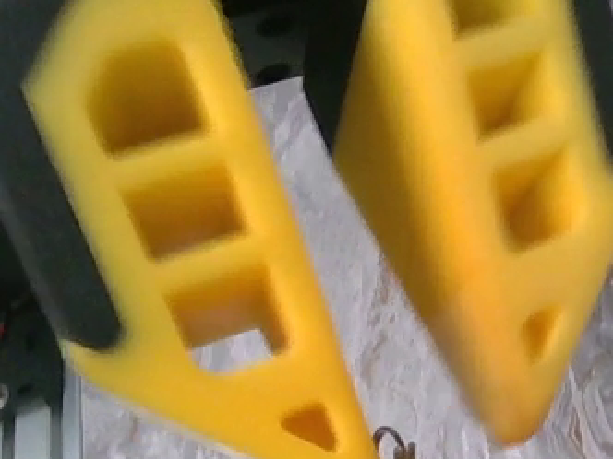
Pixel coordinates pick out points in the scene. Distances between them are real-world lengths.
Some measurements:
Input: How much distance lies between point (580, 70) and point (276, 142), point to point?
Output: 46.0cm
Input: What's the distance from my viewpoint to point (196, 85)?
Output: 7.5cm
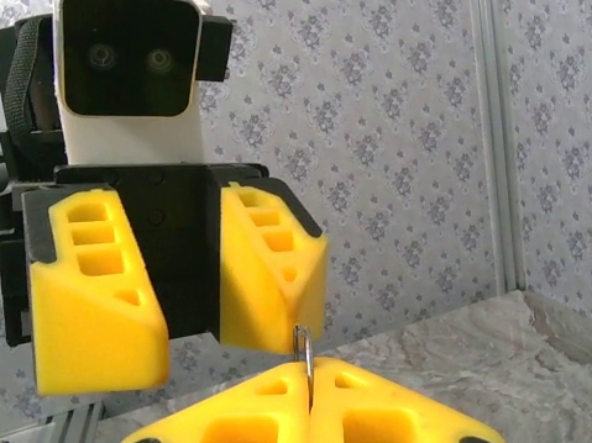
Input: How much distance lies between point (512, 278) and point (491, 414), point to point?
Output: 38.0cm
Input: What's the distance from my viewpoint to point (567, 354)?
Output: 63.7cm
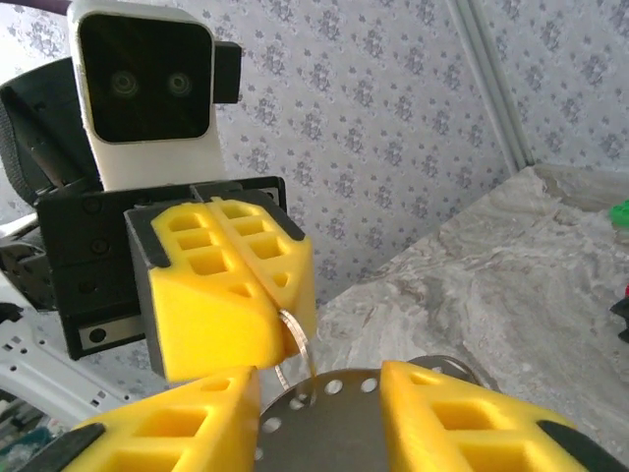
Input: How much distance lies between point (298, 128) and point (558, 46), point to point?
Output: 44.0cm
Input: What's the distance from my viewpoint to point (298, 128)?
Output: 70.0cm
